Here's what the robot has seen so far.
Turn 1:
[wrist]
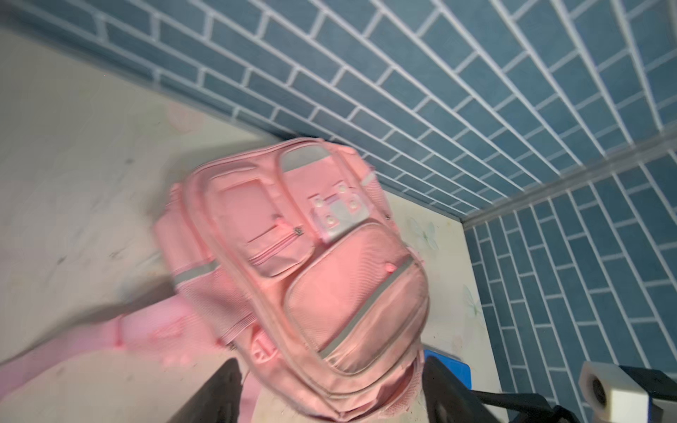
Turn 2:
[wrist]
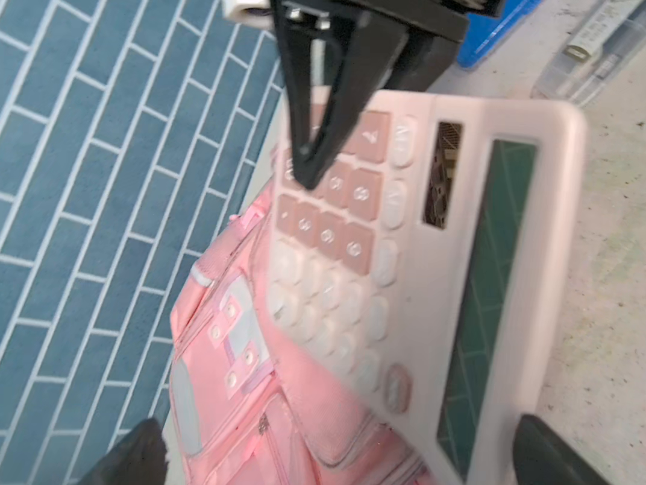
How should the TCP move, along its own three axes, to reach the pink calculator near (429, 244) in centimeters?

3.1 centimetres to the right, 1.9 centimetres up and 4.6 centimetres forward to get there.

